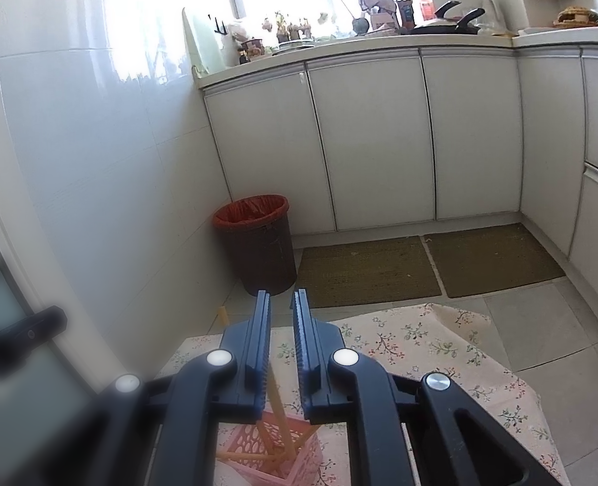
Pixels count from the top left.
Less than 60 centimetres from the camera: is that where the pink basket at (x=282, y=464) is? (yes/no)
Yes.
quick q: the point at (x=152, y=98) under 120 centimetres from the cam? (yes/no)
Yes.
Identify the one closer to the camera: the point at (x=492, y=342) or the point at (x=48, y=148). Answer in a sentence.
Between the point at (x=492, y=342) and the point at (x=48, y=148), the lens is nearest to the point at (x=48, y=148).
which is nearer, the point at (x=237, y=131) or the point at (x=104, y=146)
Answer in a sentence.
Of the point at (x=237, y=131) and the point at (x=104, y=146), nearest the camera position is the point at (x=104, y=146).
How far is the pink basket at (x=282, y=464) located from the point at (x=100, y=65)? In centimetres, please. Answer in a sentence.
The direct distance between the pink basket at (x=282, y=464) and the point at (x=100, y=65) works out to 82.5 centimetres.
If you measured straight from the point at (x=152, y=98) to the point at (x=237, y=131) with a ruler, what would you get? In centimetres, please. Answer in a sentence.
The direct distance between the point at (x=152, y=98) and the point at (x=237, y=131) works out to 38.3 centimetres.
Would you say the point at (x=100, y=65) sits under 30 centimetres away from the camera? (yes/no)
No.
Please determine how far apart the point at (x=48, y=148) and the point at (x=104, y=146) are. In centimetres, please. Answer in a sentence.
Measured point to point, the point at (x=48, y=148) and the point at (x=104, y=146) are 16.0 centimetres apart.
